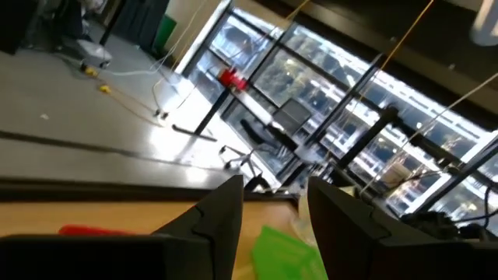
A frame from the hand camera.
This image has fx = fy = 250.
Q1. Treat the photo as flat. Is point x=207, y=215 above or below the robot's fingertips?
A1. below

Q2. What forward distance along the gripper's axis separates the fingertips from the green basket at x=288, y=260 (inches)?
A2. 11.2

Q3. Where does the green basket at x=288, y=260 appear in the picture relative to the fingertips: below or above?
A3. below

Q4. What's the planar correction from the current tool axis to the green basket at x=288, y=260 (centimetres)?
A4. right 6.1 / down 32.6

